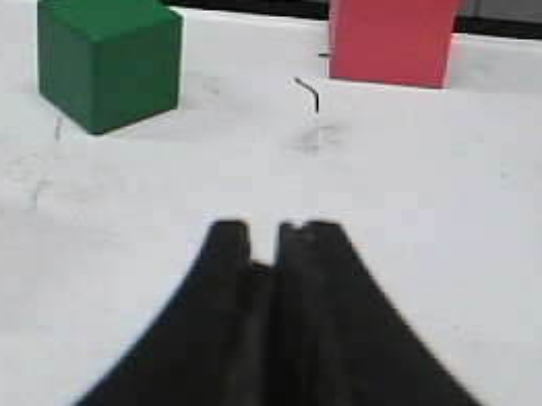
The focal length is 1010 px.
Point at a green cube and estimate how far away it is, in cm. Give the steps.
Location: (108, 42)
Opposite edges: (38, 59), (178, 59)
Size in pixels = 178 - 38 = 140 px
Real size ≈ 6.4 cm
Depth = focal length · real size / size in pixels = 1010 · 6.4 / 140 = 46.2 cm
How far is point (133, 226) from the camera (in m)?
0.400
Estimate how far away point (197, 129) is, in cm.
46.7
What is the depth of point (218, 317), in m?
0.097
